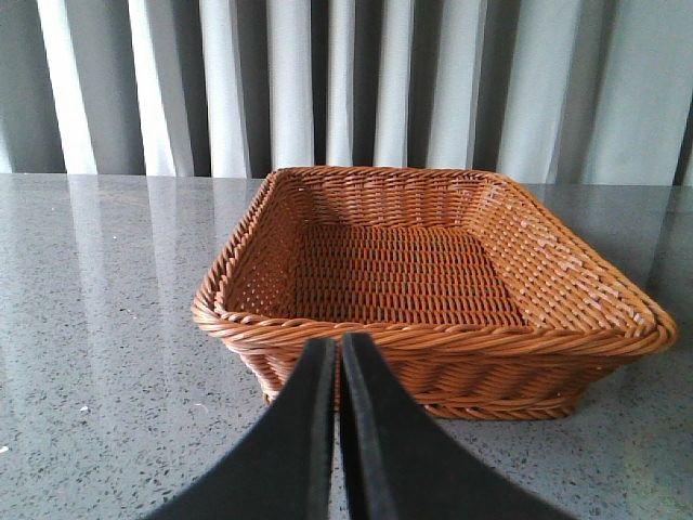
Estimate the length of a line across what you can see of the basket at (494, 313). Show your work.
Actual size ≈ 24.2 cm
Edge pixels: (202, 285), (652, 300)
Size in pixels = √((652 - 202)² + (300 - 285)²) = 450 px
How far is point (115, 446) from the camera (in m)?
0.269
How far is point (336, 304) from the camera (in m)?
0.397
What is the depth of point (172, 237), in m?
0.548
